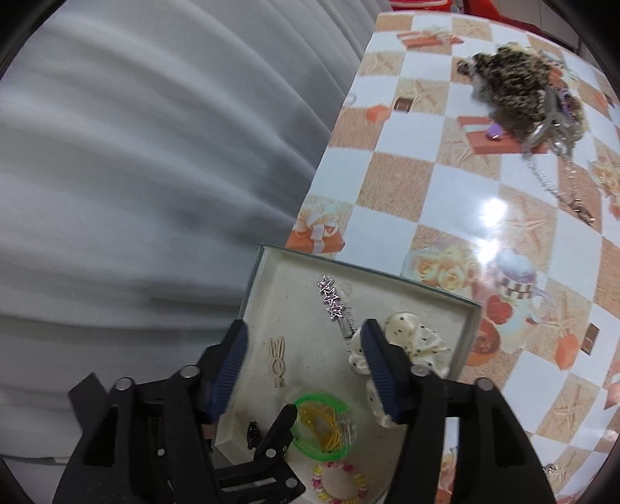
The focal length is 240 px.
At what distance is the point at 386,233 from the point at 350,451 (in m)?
0.22

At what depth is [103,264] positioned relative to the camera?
0.31 metres

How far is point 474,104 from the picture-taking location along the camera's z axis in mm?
162

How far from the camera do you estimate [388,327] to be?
0.524ft

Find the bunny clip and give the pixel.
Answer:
[277,359]

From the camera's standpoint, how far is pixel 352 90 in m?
0.25

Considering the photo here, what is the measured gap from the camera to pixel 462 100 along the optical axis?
0.558ft

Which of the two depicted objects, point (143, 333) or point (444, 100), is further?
point (143, 333)

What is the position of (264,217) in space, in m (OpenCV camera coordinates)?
(-0.093, -0.110, 0.553)

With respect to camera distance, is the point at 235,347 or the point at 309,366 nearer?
the point at 235,347

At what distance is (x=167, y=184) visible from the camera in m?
0.35

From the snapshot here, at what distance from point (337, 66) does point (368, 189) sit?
54.1 cm

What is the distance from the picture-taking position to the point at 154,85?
0.24m

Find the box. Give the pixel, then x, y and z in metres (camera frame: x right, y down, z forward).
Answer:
(256, 279), at (-0.050, 0.016, 0.248)

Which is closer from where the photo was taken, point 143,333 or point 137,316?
point 137,316

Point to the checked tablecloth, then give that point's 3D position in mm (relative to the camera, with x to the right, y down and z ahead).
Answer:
(407, 175), at (99, -85, 202)

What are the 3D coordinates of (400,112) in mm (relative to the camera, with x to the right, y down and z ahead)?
(108, -170, 211)

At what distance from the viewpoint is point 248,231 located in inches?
22.43

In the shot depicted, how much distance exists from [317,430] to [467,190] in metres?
0.27

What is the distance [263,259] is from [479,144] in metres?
0.25

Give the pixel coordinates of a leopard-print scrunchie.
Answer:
[519,85]
